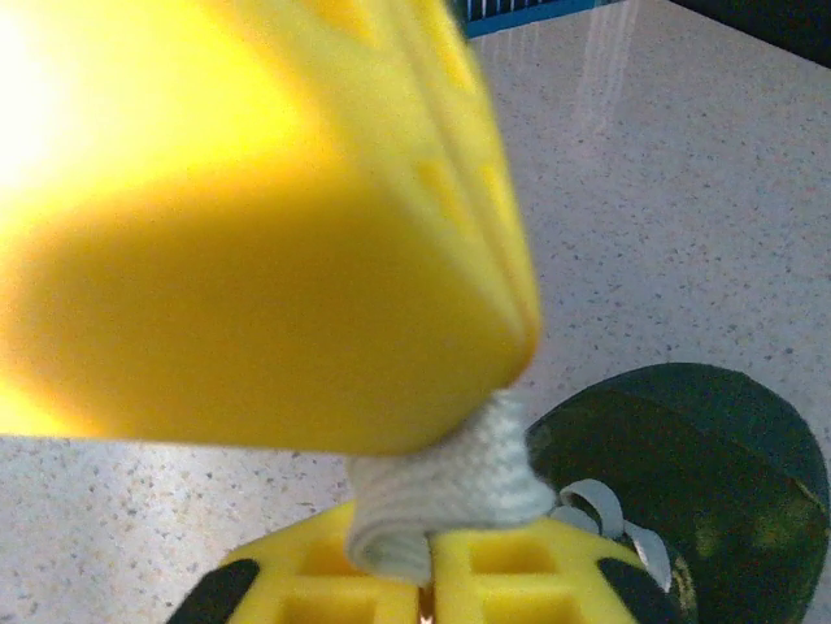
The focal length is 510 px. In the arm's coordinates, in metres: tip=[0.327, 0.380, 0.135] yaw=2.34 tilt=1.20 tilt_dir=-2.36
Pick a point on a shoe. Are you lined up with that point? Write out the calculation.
Shoe: pixel (701, 481)
Spot straight below the gripper: (425, 506)
Gap right in the picture ~ 0.093 m
Gap up in the picture ~ 0.038 m
Picture right, in the arm's axes = (cos(yaw), sin(yaw)) = (cos(2.34), sin(2.34)) = (-0.696, 0.718)
Picture up, in the arm's axes = (-sin(yaw), cos(yaw)) = (-0.718, -0.696)
Move = gap right * picture right + gap up * picture up = 0.093 * (-0.696, 0.718) + 0.038 * (-0.718, -0.696) = (-0.092, 0.040) m
New position = tip + move = (0.327, 0.380) + (-0.092, 0.040) = (0.235, 0.420) m
Length of the move = sqrt((-0.092)**2 + 0.040**2) = 0.100 m
Lined up (within 0.02 m)? 0.100 >= 0.02, so no
